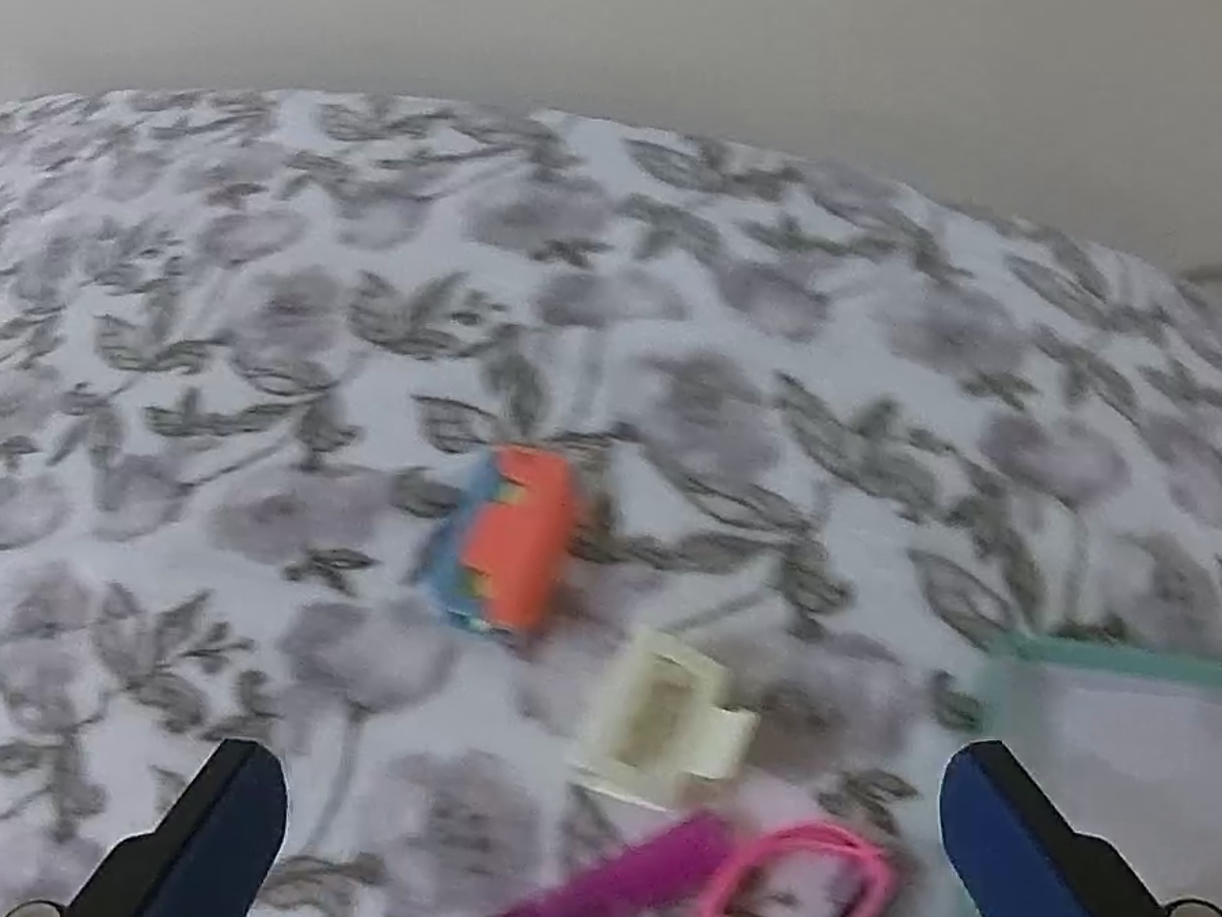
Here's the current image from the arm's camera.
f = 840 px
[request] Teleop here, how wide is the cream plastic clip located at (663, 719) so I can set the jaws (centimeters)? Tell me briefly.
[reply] The breadth of the cream plastic clip located at (663, 719) is about 4.9 centimeters.
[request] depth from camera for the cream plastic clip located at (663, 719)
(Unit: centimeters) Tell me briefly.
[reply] The distance between the lens and the cream plastic clip located at (663, 719) is 25.6 centimeters.
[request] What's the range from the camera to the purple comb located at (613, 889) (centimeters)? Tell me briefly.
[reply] The distance between the lens and the purple comb located at (613, 889) is 24.2 centimeters.
